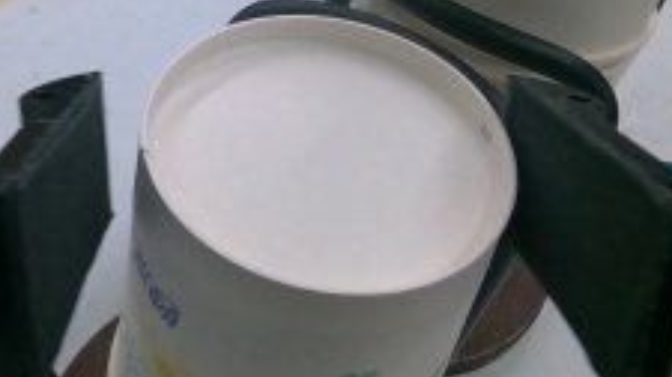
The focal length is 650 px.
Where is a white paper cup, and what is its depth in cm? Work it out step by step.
Location: (327, 181)
Endpoints: (137, 229), (480, 276)
Size in pixels = √((480 - 137)² + (276 - 229)²) = 346 px
Real size ≈ 4.4 cm
Depth = focal length × real size / size in pixels = 650 × 4.4 / 346 = 8.3 cm
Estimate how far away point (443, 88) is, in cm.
9.8
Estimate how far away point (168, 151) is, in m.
0.085
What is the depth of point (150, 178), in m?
0.080
